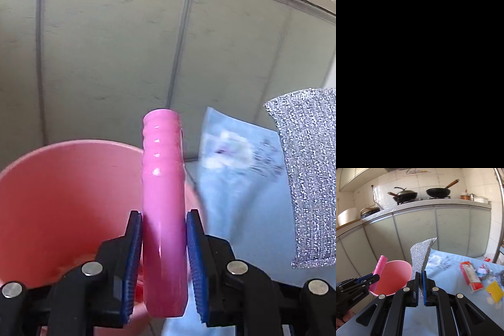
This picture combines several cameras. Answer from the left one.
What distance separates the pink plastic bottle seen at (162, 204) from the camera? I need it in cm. 12.4 cm
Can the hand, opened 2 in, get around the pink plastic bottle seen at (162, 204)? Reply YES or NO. YES
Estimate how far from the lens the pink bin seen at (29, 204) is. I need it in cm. 29.6 cm
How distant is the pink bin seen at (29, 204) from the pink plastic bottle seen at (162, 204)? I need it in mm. 243 mm
